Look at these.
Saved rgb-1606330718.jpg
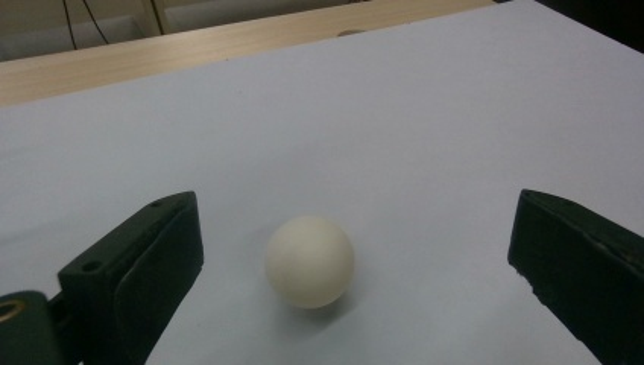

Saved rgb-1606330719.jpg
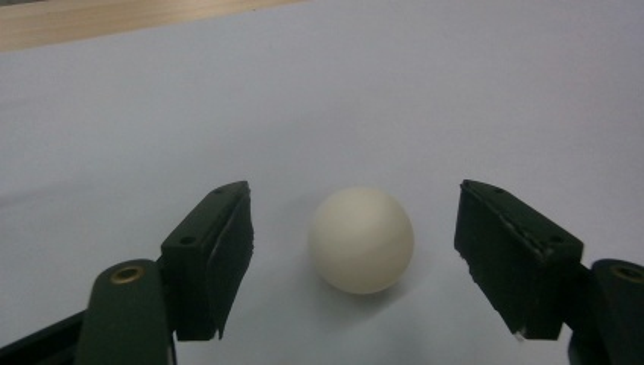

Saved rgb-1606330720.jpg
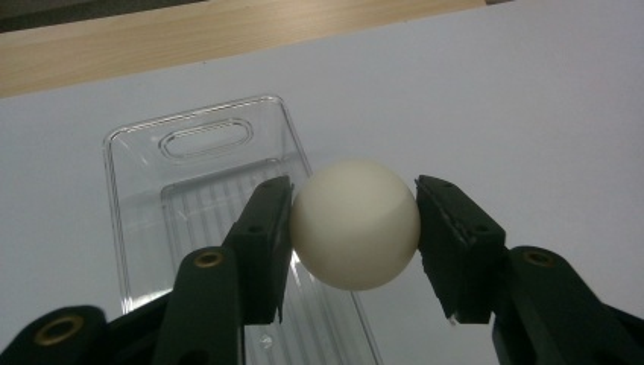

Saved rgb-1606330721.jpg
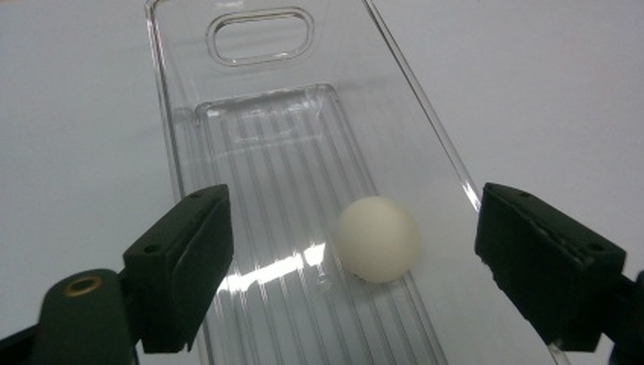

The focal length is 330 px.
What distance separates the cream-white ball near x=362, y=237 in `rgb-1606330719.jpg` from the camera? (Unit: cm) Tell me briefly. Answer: Approximately 11.2 centimeters.
